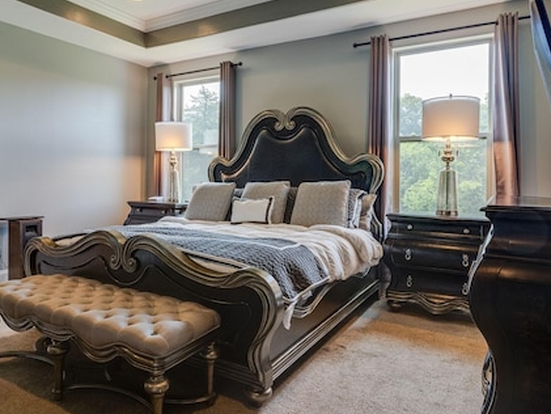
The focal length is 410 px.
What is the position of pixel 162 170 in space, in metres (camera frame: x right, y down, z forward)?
(-1.54, -0.50, 5.46)

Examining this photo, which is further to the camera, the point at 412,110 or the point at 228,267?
the point at 412,110

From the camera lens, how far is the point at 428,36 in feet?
12.7

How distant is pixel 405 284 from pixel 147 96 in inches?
168

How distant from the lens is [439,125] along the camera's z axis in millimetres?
3395

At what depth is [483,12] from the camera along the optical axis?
3659mm

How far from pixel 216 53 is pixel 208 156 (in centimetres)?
134

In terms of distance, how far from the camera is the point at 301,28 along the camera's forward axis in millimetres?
4182

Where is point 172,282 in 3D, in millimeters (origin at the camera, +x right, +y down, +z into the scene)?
(-561, 401, 2208)

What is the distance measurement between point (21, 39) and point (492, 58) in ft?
15.4

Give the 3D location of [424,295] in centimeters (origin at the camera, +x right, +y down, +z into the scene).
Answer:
(121, 71, 343)

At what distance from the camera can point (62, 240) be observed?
277 cm

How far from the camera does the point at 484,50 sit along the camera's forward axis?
3.76 meters

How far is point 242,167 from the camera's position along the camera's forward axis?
4647 mm

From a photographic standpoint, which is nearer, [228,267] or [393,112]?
[228,267]

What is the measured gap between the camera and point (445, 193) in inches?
143

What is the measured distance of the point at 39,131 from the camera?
436cm

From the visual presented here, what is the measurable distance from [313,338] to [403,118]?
8.41 feet

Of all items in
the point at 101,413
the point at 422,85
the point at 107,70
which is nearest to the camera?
the point at 101,413

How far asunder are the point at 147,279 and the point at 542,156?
10.9ft

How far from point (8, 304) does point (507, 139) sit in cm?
378

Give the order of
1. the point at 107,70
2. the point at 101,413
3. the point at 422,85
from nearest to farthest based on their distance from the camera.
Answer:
the point at 101,413 → the point at 422,85 → the point at 107,70
